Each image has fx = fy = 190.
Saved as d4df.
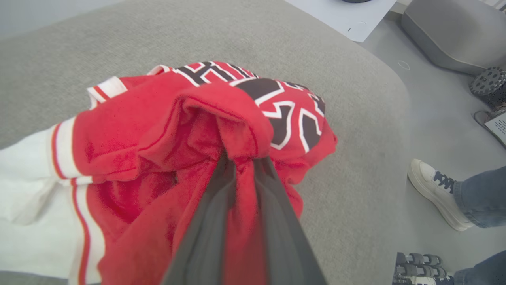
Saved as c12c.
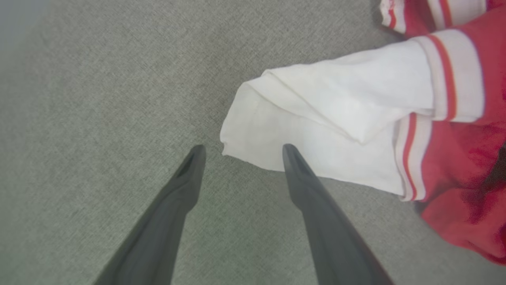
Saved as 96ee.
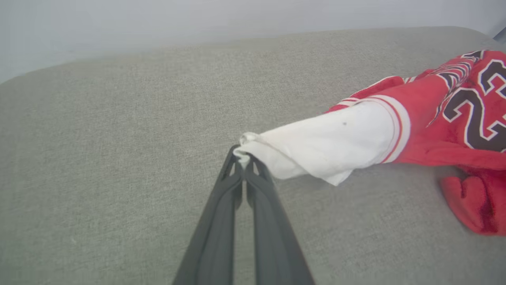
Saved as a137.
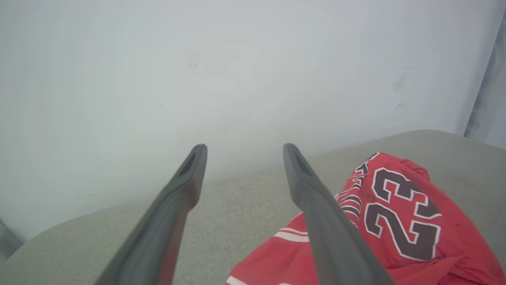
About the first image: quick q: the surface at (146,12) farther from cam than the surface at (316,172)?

Yep

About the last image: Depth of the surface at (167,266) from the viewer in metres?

0.06 meters

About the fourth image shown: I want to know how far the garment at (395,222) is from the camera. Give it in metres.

0.23 meters

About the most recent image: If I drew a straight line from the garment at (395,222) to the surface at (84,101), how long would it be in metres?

0.67 meters

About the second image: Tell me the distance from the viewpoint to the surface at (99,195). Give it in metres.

0.13 meters

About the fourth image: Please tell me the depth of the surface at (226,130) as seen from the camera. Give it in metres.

0.59 meters

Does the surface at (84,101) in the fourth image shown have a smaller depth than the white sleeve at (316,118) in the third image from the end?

Nope

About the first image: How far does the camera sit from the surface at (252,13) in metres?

0.33 meters

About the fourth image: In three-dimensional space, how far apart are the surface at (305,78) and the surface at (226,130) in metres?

0.29 meters

